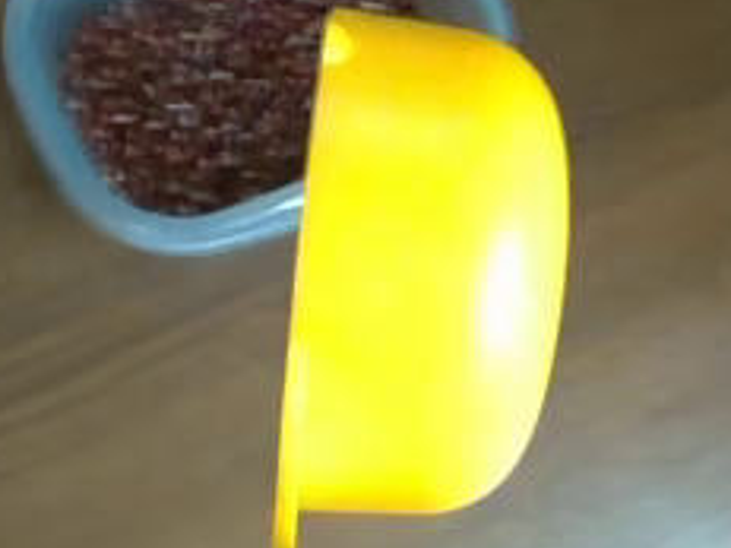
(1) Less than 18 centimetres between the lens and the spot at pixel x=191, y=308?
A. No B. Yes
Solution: A.
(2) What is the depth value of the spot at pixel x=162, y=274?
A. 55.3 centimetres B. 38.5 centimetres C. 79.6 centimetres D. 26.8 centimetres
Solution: B.
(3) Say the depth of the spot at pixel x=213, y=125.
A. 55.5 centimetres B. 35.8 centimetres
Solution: B.
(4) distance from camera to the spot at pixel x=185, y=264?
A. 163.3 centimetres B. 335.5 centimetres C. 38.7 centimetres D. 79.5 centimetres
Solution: C.
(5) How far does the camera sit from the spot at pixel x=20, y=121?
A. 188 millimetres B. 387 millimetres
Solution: B.
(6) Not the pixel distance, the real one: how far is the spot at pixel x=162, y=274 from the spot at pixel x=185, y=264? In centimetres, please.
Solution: 0.9 centimetres
